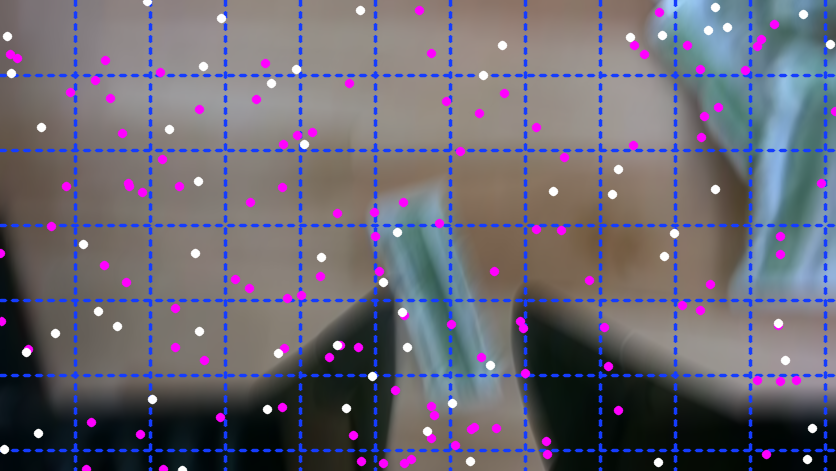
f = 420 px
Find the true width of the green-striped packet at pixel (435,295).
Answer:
About 2.1 cm across.
